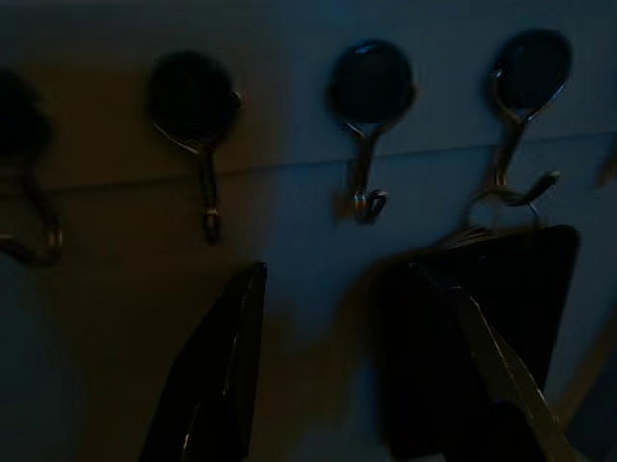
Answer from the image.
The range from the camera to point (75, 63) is 7 cm.
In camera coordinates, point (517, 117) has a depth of 10 cm.
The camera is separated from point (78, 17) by 7 cm.
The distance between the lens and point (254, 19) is 8 cm.
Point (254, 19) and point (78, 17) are 3 cm apart.
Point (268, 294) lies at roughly 11 cm from the camera.
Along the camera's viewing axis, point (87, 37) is 7 cm out.
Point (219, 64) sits 8 cm from the camera.
